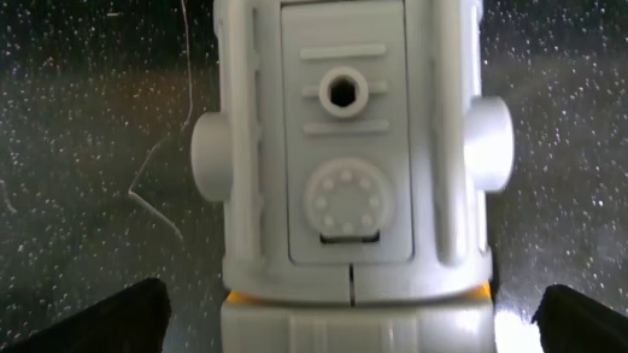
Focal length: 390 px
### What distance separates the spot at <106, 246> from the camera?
0.130 metres

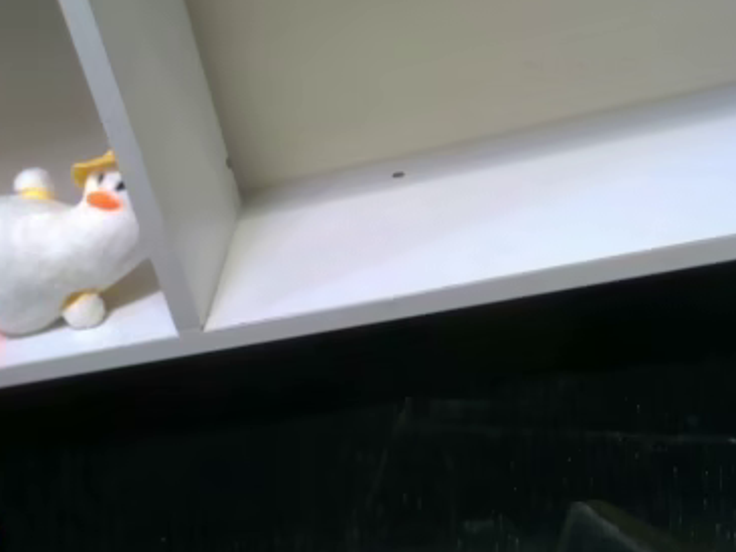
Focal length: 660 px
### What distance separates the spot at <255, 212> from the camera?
0.438 metres

